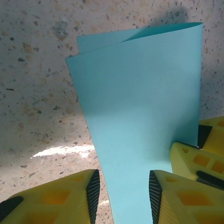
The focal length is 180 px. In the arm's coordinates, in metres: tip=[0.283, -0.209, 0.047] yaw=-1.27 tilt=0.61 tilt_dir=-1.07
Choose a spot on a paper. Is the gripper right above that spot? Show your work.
Paper: pixel (140, 102)
Spot straight below the gripper: (92, 146)
Offset right in the picture: about 0.036 m
Offset up in the picture: about 0.025 m
Picture right, in the arm's axes = (cos(yaw), sin(yaw)) = (cos(-1.27), sin(-1.27)) = (0.296, -0.955)
Picture up, in the arm's axes = (-sin(yaw), cos(yaw)) = (0.955, 0.296)
Move = offset right * picture right + offset up * picture up = 0.036 * (0.296, -0.955) + 0.025 * (0.955, 0.296) = (0.035, -0.027) m
New position = tip + move = (0.283, -0.209) + (0.035, -0.027) = (0.318, -0.236) m
Distance to move = sqrt(0.035^2 + (-0.027)^2) = 0.044 m
Lined up (within 0.02 m)? 0.044 >= 0.02, so no
